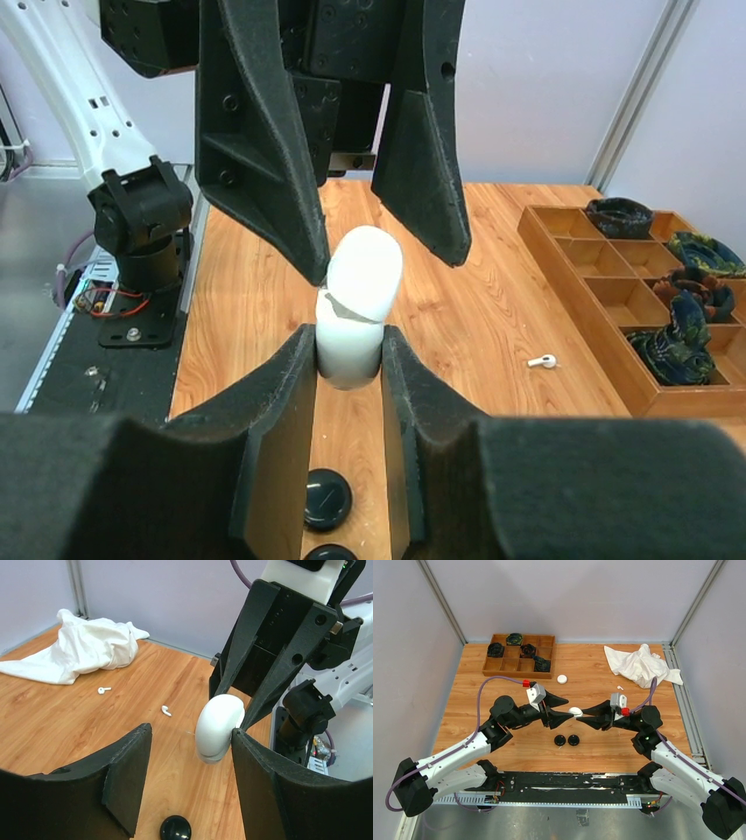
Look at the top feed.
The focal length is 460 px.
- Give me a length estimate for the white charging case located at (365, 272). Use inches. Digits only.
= 1.9
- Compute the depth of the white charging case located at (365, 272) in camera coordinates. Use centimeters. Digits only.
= 13.0
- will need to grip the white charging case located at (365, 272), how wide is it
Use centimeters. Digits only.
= 2.1
